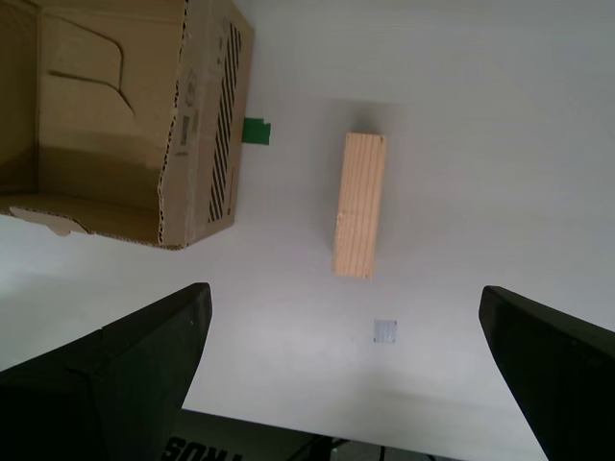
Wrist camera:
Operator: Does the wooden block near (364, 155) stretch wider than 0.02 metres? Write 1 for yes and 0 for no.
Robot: 1
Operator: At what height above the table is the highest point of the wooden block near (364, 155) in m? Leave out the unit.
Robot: 0.063
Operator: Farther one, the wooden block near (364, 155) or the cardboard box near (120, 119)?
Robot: cardboard box
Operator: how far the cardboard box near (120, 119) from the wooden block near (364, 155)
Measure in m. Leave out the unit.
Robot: 0.266
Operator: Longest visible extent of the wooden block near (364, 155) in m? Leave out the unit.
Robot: 0.124
